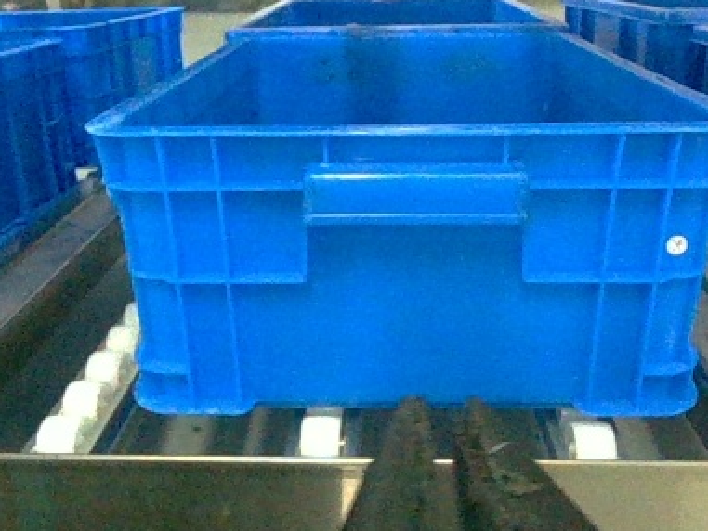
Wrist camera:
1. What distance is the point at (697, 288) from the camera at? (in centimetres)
37.6 centimetres.
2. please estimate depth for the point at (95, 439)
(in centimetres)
43.3 centimetres.
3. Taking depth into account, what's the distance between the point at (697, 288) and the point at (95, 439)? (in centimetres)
34.1 centimetres.
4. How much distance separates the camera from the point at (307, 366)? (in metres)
0.402 metres.
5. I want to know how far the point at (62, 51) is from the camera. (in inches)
30.6 inches.
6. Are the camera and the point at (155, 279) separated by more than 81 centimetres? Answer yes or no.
No.
